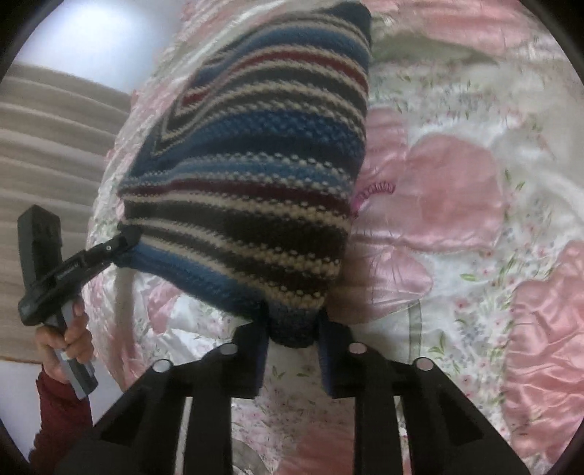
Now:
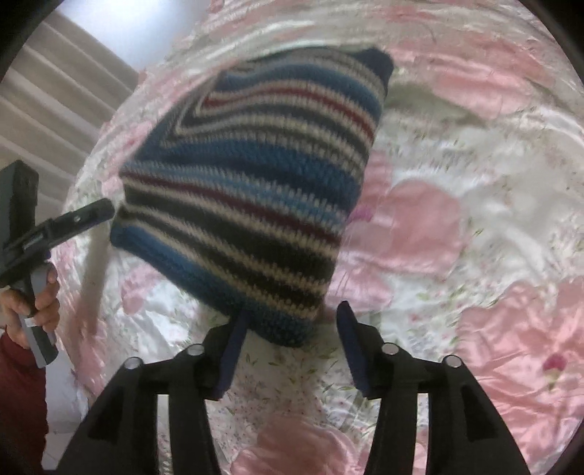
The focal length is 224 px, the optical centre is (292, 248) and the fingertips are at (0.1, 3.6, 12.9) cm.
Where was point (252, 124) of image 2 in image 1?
[230, 100]
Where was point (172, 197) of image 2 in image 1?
[164, 201]
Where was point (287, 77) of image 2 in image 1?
[259, 47]
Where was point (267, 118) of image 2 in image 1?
[244, 90]
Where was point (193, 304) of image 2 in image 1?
[213, 316]
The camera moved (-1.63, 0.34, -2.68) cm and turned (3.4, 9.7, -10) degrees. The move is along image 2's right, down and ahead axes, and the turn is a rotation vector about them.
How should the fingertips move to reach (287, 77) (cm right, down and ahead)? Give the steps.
Match in image 1: (259, 47)
Lens distortion: large, but it has little effect on this depth
With the camera's turn undone = (259, 47) rotated by (-3.4, -9.7, 10) degrees = (256, 59)
Parallax in x = 256 − 287 = -31 px
Pixels from centre = 256 − 292 = -36 px
Depth = (focal length × move right − pixels from centre × move ahead) / parallax = (224 × (-1.63) − (-36) × (-2.68)) / (-31) = (-365.12 − 96.48) / (-31) = -461.6 / (-31) = 14.9 cm
Right of the camera ≈ -0.4 cm
Down from the camera ≈ -14.4 cm
From the fingertips = (right, down, depth) − fingertips = (-0.4, -14.4, 14.9) − (0.1, 3.6, 12.9) = (-0.5, -18.0, 2.0) cm
Between the fingers? no
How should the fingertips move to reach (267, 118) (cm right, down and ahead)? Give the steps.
Match in image 1: (244, 90)
Lens distortion: large, but it has little effect on this depth
With the camera's turn undone = (244, 90) rotated by (-3.4, -9.7, 10) degrees = (233, 94)
Parallax in x = 233 − 267 = -34 px
Pixels from centre = 233 − 292 = -59 px
Depth = (focal length × move right − pixels from centre × move ahead) / parallax = (224 × (-1.63) − (-59) × (-2.68)) / (-34) = (-365.12 − 158.12) / (-34) = -523.24 / (-34) = 15.4 cm
Right of the camera ≈ -2.0 cm
Down from the camera ≈ -10.2 cm
From the fingertips = (right, down, depth) − fingertips = (-2.0, -10.2, 15.4) − (0.1, 3.6, 12.9) = (-2.1, -13.8, 2.5) cm
Between the fingers? no
